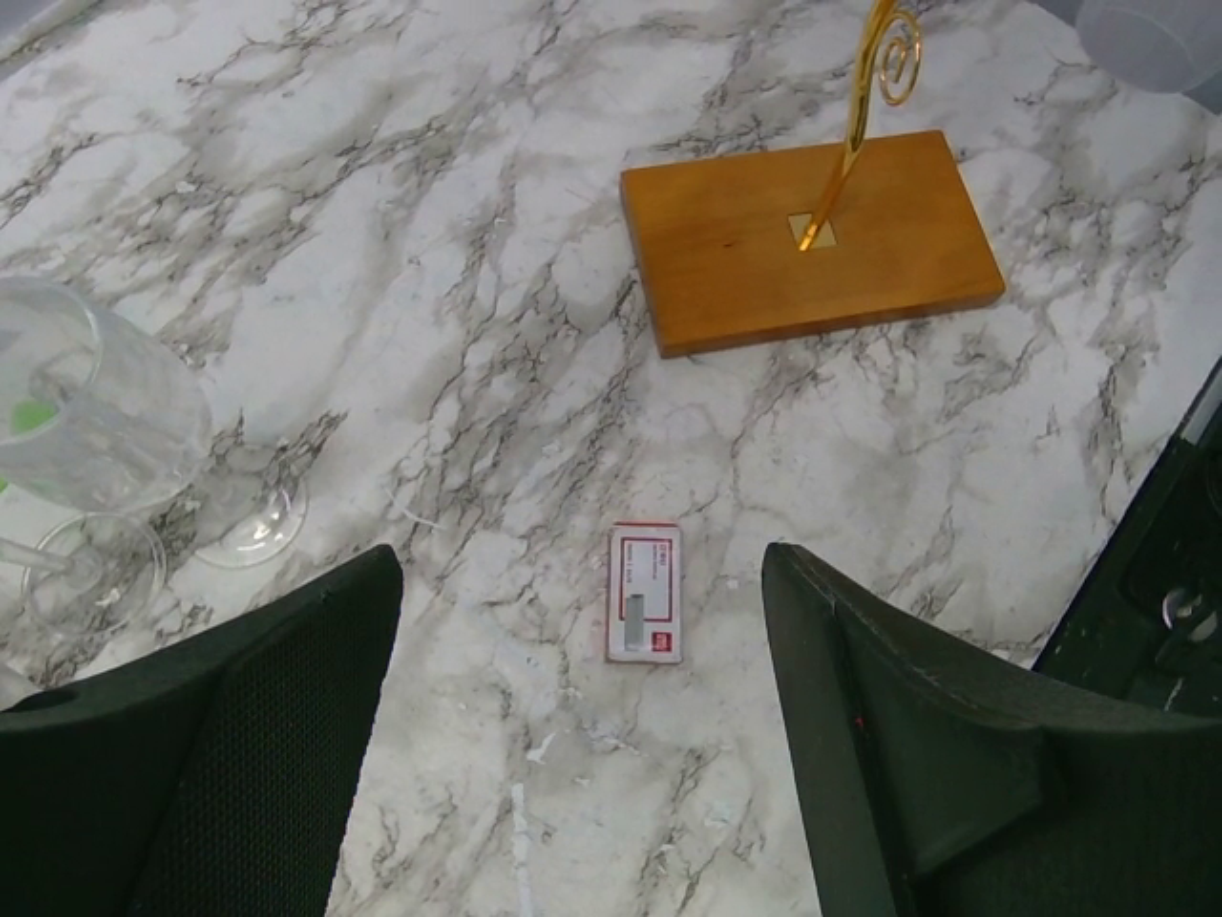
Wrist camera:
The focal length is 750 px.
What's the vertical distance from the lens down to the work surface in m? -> 0.395
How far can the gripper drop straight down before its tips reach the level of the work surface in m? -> 0.247
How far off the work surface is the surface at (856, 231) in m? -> 0.020
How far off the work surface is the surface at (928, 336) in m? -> 0.000
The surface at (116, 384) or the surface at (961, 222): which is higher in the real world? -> surface at (116, 384)
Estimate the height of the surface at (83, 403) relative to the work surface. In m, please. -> 0.176
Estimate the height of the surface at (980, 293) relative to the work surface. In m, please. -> 0.018
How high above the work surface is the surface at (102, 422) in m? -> 0.165
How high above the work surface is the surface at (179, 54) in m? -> 0.000
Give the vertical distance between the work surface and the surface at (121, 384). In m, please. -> 0.167
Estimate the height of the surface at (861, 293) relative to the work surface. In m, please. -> 0.019
